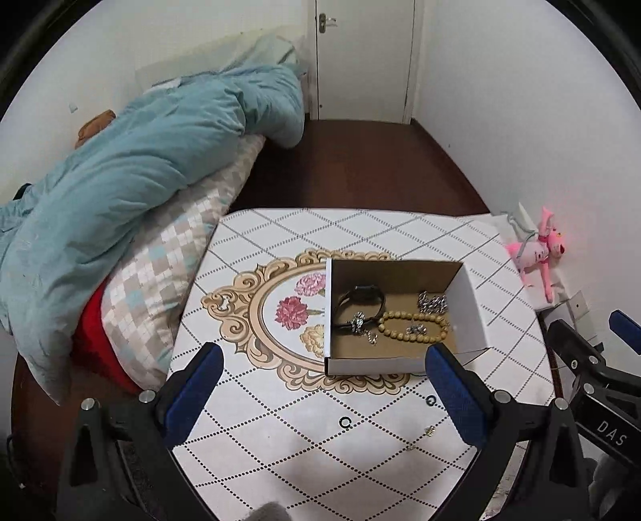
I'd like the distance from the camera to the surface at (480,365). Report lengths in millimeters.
Around 267 mm
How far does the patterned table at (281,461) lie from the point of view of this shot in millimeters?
Around 210 mm
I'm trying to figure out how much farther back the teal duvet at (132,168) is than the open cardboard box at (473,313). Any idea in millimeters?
Around 44 mm
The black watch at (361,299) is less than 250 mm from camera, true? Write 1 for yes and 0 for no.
0
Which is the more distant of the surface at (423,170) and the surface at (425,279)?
The surface at (423,170)
